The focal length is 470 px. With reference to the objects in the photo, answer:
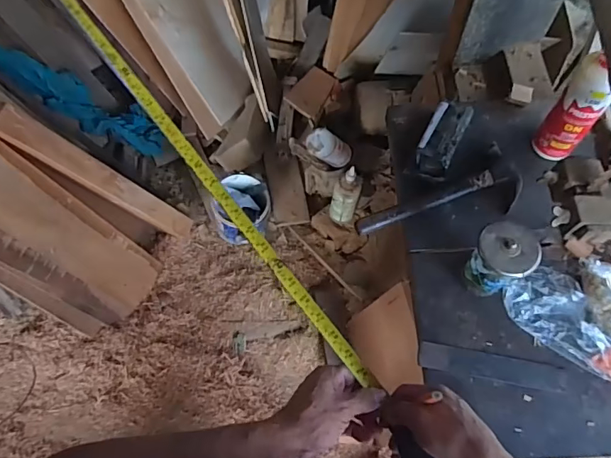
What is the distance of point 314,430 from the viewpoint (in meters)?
0.454

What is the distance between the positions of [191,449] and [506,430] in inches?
16.61

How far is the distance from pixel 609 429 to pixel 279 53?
6.060 feet

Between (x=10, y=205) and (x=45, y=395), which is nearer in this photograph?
(x=10, y=205)

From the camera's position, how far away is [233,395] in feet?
5.043

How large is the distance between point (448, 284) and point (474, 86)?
536 millimetres

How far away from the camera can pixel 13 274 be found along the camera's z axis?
4.296 ft

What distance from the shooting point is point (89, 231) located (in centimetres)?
140.0

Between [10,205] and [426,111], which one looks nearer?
[426,111]

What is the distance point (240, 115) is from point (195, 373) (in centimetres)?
95.7

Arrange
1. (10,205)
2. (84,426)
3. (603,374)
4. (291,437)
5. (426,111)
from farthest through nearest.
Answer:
1. (84,426)
2. (10,205)
3. (426,111)
4. (603,374)
5. (291,437)

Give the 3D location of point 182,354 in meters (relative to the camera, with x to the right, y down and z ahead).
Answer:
(-0.410, 0.421, 1.566)

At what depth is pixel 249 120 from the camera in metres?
1.787

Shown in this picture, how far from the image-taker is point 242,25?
158.0cm

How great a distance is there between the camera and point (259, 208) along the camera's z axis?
1.596 metres

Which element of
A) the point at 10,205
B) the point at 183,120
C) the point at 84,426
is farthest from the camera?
the point at 183,120

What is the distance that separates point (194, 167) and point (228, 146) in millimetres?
1258

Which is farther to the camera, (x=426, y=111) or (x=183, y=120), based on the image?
(x=183, y=120)

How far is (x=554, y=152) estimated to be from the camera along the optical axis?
79.2 centimetres

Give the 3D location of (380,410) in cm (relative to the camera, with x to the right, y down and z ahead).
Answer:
(8.3, 20.2, 52.0)

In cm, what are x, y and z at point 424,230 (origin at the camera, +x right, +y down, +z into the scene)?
(19.6, 0.3, 77.6)

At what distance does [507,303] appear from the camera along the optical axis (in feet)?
2.260

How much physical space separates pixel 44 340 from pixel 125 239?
462mm
